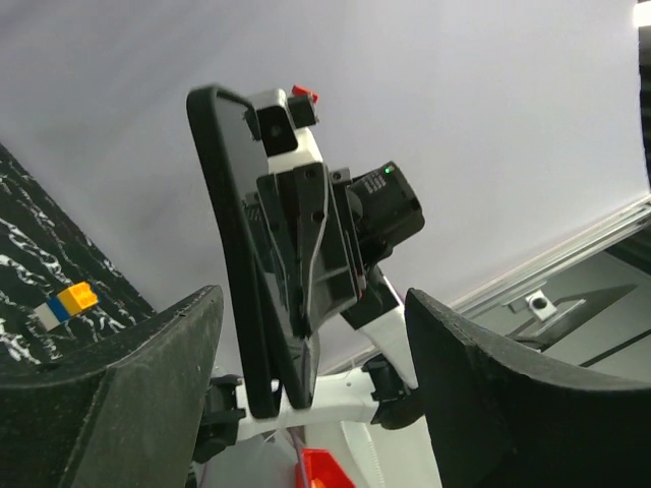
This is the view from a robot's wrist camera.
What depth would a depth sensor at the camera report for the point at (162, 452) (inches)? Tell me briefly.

I'd estimate 4 inches.

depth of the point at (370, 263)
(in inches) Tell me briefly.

Looks like 15 inches.

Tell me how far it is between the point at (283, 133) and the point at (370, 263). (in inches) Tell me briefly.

Roughly 6 inches in a straight line.

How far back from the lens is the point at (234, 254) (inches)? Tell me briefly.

Close to 7 inches.

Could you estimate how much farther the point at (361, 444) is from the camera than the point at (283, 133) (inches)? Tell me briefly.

38 inches behind.

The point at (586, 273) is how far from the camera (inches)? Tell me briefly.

It's roughly 125 inches from the lens.

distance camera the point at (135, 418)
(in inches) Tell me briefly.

It's roughly 3 inches from the lens.

